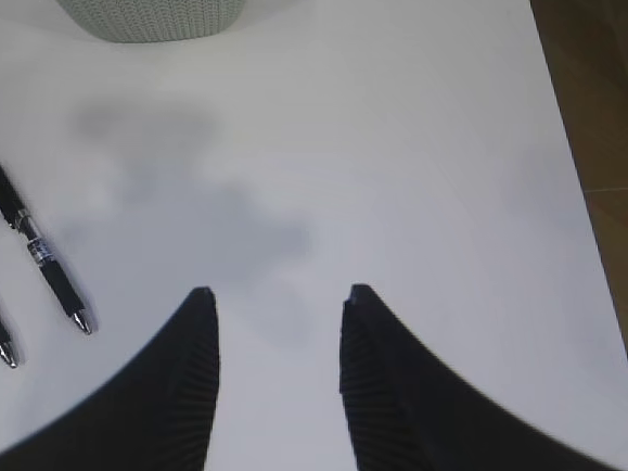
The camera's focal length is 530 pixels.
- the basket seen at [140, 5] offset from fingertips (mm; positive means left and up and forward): (+85, +38, +273)
